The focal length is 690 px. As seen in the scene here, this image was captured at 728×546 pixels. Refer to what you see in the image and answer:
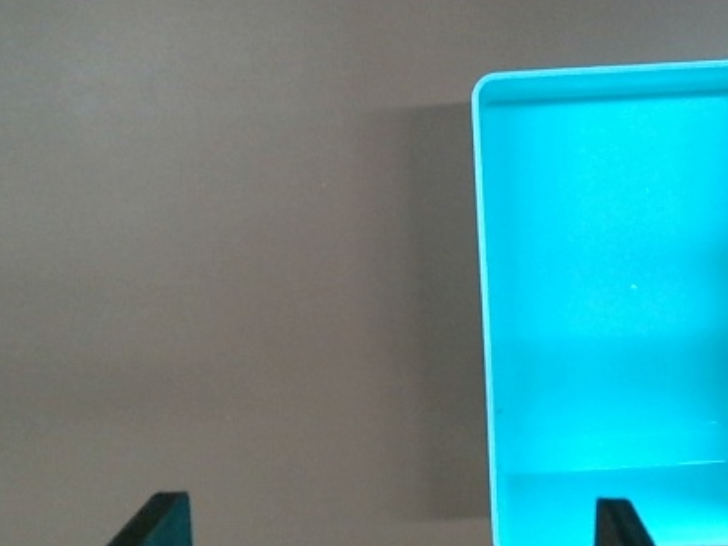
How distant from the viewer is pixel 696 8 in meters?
0.48

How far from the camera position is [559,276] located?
52.2 cm

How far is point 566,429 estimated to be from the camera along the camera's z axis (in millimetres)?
542

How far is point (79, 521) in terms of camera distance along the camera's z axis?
1.991 ft

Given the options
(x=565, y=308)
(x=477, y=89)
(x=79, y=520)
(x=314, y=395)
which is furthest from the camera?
(x=79, y=520)

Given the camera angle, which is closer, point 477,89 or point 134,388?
point 477,89

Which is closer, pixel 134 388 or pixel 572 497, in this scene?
pixel 572 497

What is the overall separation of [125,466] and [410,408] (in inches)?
9.48

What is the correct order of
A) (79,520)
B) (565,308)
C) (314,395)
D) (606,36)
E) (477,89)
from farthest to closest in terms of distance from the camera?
(79,520) → (314,395) → (565,308) → (606,36) → (477,89)

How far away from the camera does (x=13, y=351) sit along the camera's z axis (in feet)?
1.92

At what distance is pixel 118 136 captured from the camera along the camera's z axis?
0.54 metres

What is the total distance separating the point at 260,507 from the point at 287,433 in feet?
0.23

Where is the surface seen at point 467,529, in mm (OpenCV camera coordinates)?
(86, 213, 568)

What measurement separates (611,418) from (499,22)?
0.32 metres

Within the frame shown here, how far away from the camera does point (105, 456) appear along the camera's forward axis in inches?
23.36

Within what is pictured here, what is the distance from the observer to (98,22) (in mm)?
530

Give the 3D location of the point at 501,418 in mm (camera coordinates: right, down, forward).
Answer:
(111, 117, 547)

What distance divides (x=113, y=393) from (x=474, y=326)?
11.69 inches

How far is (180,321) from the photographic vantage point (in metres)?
0.56

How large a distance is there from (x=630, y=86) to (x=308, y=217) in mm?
255

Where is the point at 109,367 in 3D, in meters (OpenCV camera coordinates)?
(-0.202, 0.076, 0.579)

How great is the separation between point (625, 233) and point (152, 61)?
0.38 metres

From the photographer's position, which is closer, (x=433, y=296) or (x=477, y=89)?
(x=477, y=89)
